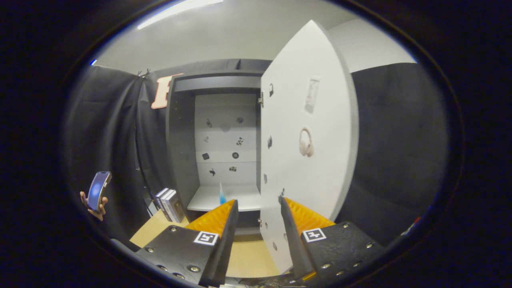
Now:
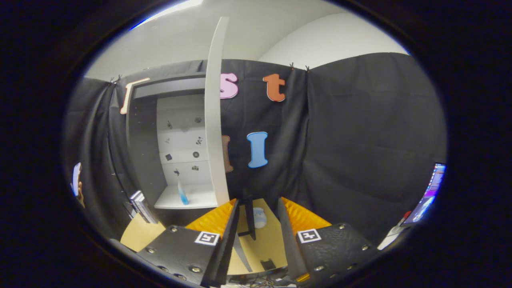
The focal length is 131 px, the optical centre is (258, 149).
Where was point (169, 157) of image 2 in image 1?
[206, 156]
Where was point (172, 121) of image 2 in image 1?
[212, 120]
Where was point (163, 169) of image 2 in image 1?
[197, 168]
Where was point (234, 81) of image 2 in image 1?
hidden
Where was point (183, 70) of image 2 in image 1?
[221, 67]
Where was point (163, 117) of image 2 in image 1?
[202, 114]
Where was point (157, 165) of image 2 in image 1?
[192, 164]
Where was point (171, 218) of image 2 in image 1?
hidden
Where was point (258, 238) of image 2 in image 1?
hidden
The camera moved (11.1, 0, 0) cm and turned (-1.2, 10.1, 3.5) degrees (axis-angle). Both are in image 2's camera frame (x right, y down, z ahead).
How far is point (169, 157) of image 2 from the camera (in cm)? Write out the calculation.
Match in image 1: (206, 156)
Lens distortion: too large to triangulate
Depth by eye ≈ 63.3 cm
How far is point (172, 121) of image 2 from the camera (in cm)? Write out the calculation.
Match in image 1: (212, 120)
Lens distortion: too large to triangulate
Depth by eye ≈ 61.5 cm
